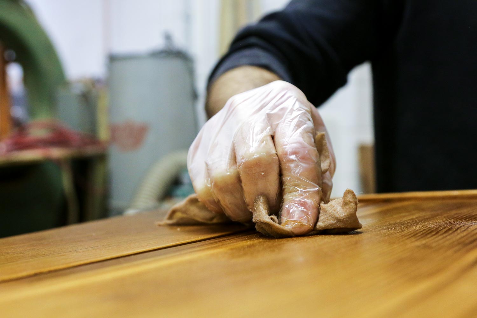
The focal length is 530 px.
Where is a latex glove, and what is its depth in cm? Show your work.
Pixel: (263, 156)
Edges: (204, 126), (329, 192)
Size in the image = √((329 - 204)² + (192 - 126)²) = 141 px
Actual size ≈ 11.0 cm
Depth = focal length · actual size / size in the image = 530 · 11.0 / 141 = 41.3 cm
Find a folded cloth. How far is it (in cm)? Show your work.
Pixel: (269, 223)
Edges: (157, 223), (356, 217)
Size in the image = √((356 - 157)² + (223 - 217)²) = 199 px
Actual size ≈ 14.1 cm
Depth = focal length · actual size / size in the image = 530 · 14.1 / 199 = 37.6 cm
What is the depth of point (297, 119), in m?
0.419
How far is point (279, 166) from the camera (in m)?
0.401
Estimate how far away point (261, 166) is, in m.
0.392
